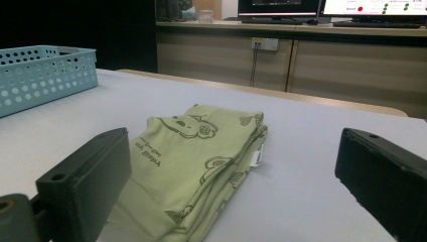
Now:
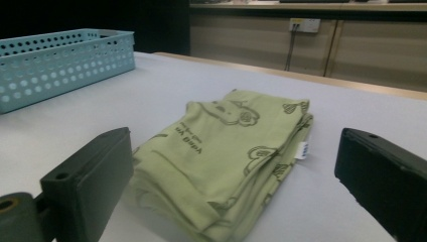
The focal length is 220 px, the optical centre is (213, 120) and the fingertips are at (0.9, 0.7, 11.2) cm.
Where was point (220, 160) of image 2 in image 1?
[178, 172]
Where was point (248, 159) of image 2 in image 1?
[204, 169]
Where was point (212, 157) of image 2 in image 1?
[171, 169]
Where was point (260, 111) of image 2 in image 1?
[218, 124]
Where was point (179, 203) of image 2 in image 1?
[136, 214]
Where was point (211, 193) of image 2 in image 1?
[168, 202]
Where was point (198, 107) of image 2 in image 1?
[159, 122]
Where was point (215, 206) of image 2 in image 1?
[171, 215]
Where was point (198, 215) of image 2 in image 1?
[155, 224]
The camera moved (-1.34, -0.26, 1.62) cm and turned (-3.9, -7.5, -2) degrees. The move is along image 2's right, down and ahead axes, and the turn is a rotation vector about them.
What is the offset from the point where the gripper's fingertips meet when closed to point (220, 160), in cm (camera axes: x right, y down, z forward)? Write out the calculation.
Same point in image 1: (178, 172)
Lens distortion: small
With the camera's turn undone = (178, 172) rotated by (3.9, 7.5, 2) degrees = (206, 155)
Shift in x = 206 − 220 = -14 px
Pixels from centre = 206 − 213 = -7 px
Depth = (focal length × move right − pixels from centre × move ahead) / shift = (220 × (-1.34) − (-7) × 1.62) / (-14) = (-294.8 − (-11.34)) / (-14) = -283.46 / (-14) = 20.2 cm
Right of the camera = (x − centre x) × depth / focal length = (220 − 213) × 20.2 / 220 = 0.6 cm
Down from the camera = (y − centre y) × depth / focal length = (160 − 120) × 20.2 / 220 = 3.7 cm
Offset = (right, down, depth) − fingertips = (0.6, 3.7, 20.2) − (0.9, 0.7, 11.2) = (-0.3, 3.0, 9.0) cm
If I closed now, would that point be between the fingertips? no
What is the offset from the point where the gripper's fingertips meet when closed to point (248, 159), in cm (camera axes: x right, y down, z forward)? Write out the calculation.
Same point in image 1: (204, 169)
Lens distortion: small
With the camera's turn undone = (204, 169) rotated by (3.9, 7.5, 2) degrees = (231, 154)
Shift in x = 231 − 248 = -17 px
Pixels from centre = 231 − 213 = 18 px
Depth = (focal length × move right − pixels from centre × move ahead) / shift = (220 × (-1.34) − 18 × 1.62) / (-17) = (-294.8 − 29.16) / (-17) = -323.96 / (-17) = 19.1 cm
Right of the camera = (x − centre x) × depth / focal length = (248 − 213) × 19.1 / 220 = 3.0 cm
Down from the camera = (y − centre y) × depth / focal length = (159 − 120) × 19.1 / 220 = 3.4 cm
Offset = (right, down, depth) − fingertips = (3.0, 3.4, 19.1) − (0.9, 0.7, 11.2) = (2.1, 2.7, 7.9) cm
If I closed now, would that point be between the fingertips? no
